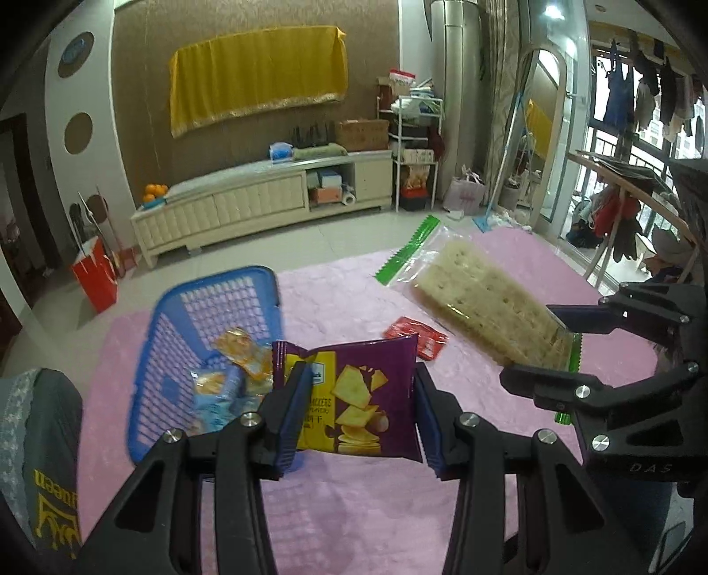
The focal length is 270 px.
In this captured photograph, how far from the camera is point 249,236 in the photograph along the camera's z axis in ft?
5.265

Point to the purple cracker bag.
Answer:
(354,398)

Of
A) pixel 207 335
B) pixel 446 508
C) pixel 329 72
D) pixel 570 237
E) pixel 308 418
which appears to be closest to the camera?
pixel 308 418

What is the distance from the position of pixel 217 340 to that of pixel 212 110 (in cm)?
165.1

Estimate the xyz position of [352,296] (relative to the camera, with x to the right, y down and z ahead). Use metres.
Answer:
(-0.010, -0.001, 0.497)

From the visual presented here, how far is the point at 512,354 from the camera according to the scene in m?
0.120

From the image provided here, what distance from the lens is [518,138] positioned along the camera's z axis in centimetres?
163.4

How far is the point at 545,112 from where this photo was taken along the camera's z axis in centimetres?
197.9

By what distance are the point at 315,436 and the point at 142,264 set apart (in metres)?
2.017

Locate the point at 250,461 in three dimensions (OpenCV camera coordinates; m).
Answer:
(-0.030, 0.046, 0.061)

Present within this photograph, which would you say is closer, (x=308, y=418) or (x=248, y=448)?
(x=248, y=448)

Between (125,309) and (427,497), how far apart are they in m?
1.655

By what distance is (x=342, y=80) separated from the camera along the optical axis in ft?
4.499

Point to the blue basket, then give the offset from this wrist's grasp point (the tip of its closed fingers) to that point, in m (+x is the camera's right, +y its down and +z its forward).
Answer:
(213, 310), offset (-0.211, -0.015, 0.226)

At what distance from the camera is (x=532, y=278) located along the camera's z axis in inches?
20.87

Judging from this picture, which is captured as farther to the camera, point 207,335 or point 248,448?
point 207,335

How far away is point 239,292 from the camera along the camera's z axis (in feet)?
1.172

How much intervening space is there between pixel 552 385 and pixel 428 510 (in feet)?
0.763

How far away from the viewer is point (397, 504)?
232mm
